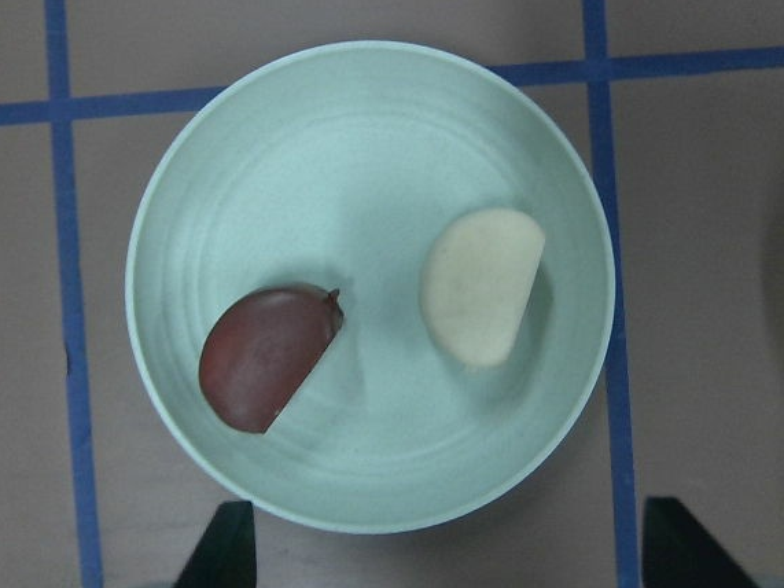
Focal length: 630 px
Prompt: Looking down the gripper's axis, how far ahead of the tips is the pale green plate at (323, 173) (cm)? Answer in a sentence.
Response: Depth-wise, along the approach, the pale green plate at (323, 173) lies in front of the fingers by 12.3 cm.

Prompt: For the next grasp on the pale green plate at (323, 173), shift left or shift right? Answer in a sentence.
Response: To line up with the pale green plate at (323, 173), the gripper must shift left.

